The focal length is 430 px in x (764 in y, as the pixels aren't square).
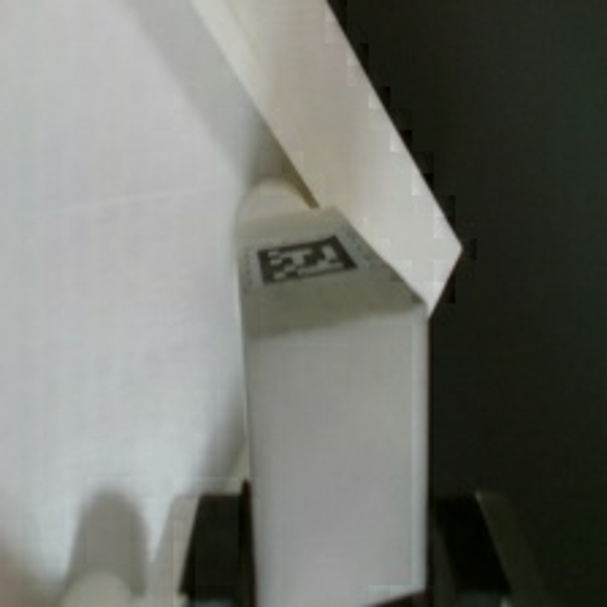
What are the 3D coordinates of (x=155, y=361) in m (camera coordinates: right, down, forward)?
(-0.058, 0.014, 0.165)

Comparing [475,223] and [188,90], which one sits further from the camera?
[475,223]

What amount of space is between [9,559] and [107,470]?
4.2 cm

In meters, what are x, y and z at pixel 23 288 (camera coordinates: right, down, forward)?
(-0.100, -0.002, 0.151)

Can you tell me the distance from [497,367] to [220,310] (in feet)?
0.401

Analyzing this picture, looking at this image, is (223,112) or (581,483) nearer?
(223,112)

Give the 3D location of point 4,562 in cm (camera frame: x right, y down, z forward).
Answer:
(-11.8, 5.8, 16.6)

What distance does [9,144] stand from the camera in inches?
5.63

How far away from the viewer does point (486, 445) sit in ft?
0.650

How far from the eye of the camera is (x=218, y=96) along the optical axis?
15.2cm

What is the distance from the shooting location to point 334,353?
0.222 feet

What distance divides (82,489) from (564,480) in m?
0.218

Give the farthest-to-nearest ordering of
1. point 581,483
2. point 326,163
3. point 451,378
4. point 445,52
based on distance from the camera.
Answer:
point 581,483, point 451,378, point 445,52, point 326,163

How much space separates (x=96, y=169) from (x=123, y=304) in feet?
0.094

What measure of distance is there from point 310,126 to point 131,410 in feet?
0.308

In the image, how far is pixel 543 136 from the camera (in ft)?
0.581

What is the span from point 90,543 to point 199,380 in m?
0.057

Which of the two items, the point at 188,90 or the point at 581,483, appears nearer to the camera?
the point at 188,90

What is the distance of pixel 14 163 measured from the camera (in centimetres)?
14.4

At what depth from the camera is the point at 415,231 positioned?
0.144 meters

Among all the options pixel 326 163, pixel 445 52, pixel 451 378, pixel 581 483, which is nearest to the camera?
pixel 326 163

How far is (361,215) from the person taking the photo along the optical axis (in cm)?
14.0

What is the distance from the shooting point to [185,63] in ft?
0.487
